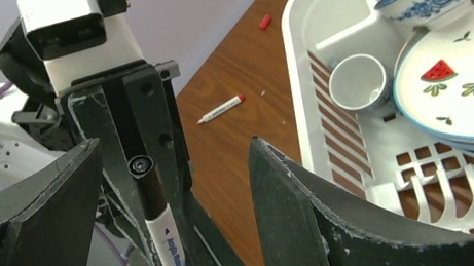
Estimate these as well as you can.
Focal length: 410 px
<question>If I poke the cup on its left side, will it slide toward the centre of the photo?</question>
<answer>no</answer>
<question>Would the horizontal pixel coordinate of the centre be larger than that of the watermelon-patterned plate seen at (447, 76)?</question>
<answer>no</answer>
